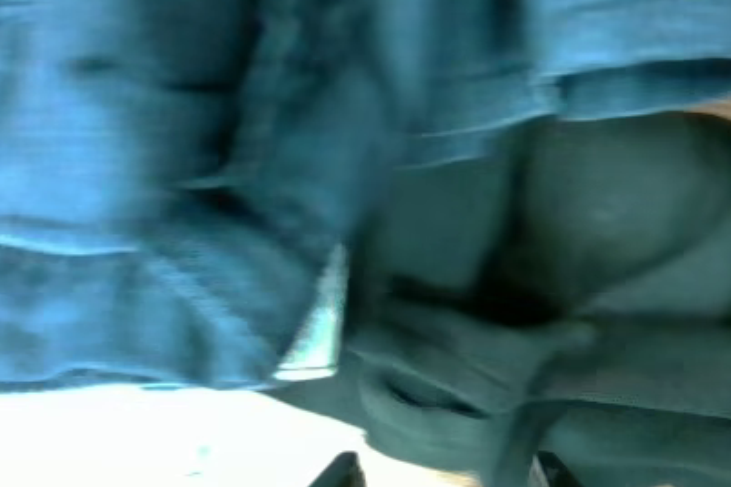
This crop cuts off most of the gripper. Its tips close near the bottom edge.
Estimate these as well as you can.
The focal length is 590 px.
What's the camera's distance to the black garment near (666, 308)? Roughly is fine. -> 7 inches
does the gripper need to shift right to line up with the black garment near (666, 308)
Answer yes or no. -> Yes
